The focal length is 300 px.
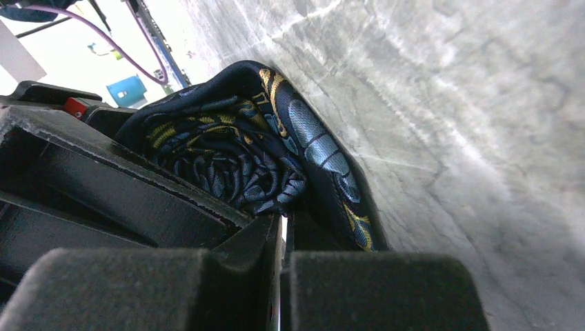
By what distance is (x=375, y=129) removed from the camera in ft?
0.21

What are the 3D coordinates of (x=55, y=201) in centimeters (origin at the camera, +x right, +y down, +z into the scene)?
(-7.3, 1.1, 9.0)

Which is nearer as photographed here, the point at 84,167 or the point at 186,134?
the point at 84,167

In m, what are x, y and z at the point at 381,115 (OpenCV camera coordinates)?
(0.016, -0.010, 0.059)

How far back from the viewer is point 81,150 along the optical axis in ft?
0.28

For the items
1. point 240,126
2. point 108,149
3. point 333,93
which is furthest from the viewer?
point 240,126

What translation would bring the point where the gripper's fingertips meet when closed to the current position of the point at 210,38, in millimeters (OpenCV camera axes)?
(-38, -82, 1)

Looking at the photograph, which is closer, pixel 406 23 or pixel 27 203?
pixel 406 23

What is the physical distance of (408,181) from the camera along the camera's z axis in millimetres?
63

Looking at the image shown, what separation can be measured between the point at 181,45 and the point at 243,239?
0.739ft

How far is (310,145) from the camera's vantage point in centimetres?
8.5

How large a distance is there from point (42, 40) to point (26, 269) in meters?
3.37

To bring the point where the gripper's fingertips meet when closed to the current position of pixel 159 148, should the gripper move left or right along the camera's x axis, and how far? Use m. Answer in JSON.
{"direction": "left", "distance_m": 0.052}

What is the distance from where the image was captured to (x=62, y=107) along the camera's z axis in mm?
127

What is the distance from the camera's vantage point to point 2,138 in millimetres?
77

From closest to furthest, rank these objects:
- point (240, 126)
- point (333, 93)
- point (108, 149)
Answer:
point (333, 93) → point (108, 149) → point (240, 126)

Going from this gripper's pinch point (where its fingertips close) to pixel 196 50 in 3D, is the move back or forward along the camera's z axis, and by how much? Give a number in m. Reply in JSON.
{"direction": "forward", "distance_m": 0.050}

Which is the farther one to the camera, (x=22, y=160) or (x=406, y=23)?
(x=22, y=160)

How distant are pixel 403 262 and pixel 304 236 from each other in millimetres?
59

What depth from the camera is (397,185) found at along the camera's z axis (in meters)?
0.07

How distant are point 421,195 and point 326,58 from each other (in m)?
0.04

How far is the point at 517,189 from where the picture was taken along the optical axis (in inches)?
1.59

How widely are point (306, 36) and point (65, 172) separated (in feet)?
0.28

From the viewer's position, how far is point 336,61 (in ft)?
0.20

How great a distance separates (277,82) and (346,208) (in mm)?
43

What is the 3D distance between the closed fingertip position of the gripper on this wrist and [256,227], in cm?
5.1

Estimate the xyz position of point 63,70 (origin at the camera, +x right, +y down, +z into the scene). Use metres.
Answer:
(-1.982, -0.791, 2.506)
